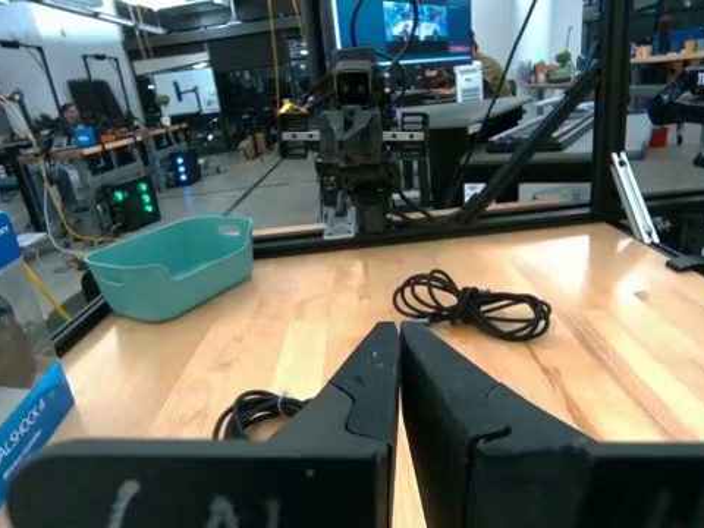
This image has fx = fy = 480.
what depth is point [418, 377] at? The distance from the camera to point [418, 377] comes out to 8.3 cm.
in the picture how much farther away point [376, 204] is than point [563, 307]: How much farther point [376, 204] is than point [563, 307] from the camera: 25.3 cm.
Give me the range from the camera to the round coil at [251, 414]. The round coil at [251, 414] lies at roughly 36.3 cm from the camera.
